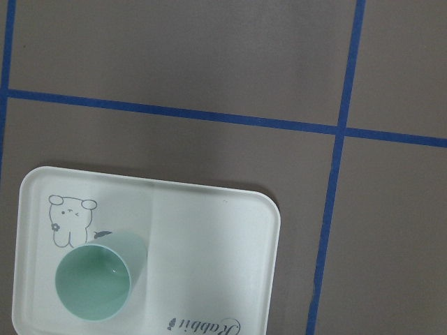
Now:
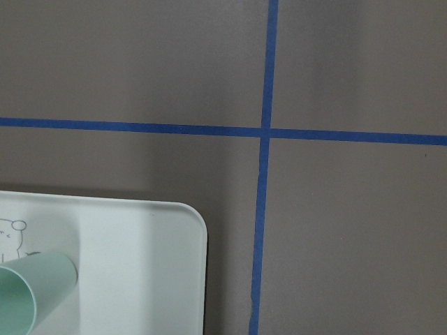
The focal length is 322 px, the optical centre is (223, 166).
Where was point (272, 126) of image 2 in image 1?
[347, 125]
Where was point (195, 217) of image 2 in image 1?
[269, 206]
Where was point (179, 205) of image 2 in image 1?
[253, 194]
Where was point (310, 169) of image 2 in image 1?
[380, 168]
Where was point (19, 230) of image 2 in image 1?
[89, 209]
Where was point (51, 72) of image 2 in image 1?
[131, 56]
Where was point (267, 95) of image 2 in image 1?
[346, 95]
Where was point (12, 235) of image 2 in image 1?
[81, 214]
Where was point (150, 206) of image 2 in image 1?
[223, 192]
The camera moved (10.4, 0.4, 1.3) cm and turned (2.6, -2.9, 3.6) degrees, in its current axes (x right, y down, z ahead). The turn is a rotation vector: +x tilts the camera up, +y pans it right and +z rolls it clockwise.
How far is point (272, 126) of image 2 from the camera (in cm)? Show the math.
Same point in image 1: (347, 125)
Lens distortion: small
With the camera's turn undone = (347, 125) rotated by (-2.6, 2.9, -3.6) degrees = (363, 131)
Parallax in x = 363 - 272 = 91 px
Pixels from centre = 363 - 223 = 140 px
Depth = (focal length × move right - pixels from centre × move ahead) / parallax = (322 × 10.4 - 140 × 1.3) / 91 = (3348.8 - 182) / 91 = 3166.8 / 91 = 34.8 cm
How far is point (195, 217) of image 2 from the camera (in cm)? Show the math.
Same point in image 1: (269, 206)
Lens distortion: small
With the camera's turn undone = (269, 206) rotated by (-2.6, 2.9, -3.6) degrees = (289, 218)
Parallax in x = 289 - 195 = 94 px
Pixels from centre = 289 - 223 = 66 px
Depth = (focal length × move right - pixels from centre × move ahead) / parallax = (322 × 10.4 - 66 × 1.3) / 94 = (3348.8 - 85.8) / 94 = 3263 / 94 = 34.7 cm
